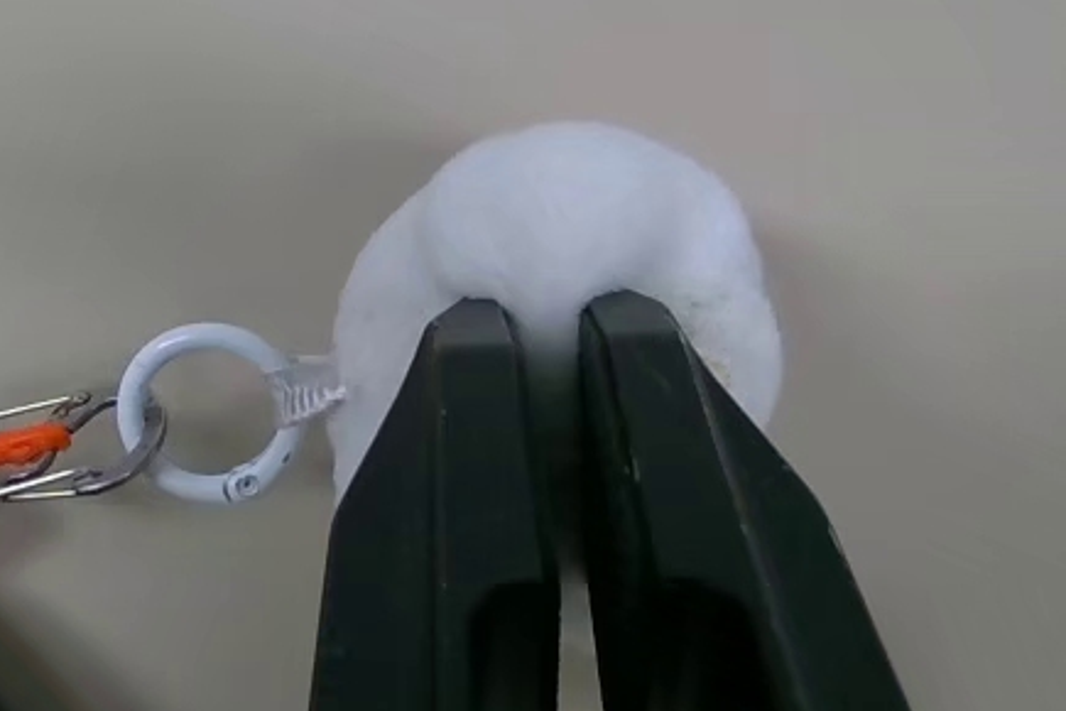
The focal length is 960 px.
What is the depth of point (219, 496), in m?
0.13
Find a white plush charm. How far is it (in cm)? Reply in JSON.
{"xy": [559, 234], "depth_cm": 9.2}
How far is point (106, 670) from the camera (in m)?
0.13
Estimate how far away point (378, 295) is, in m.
0.10
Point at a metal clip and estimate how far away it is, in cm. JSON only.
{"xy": [18, 452], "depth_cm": 13.3}
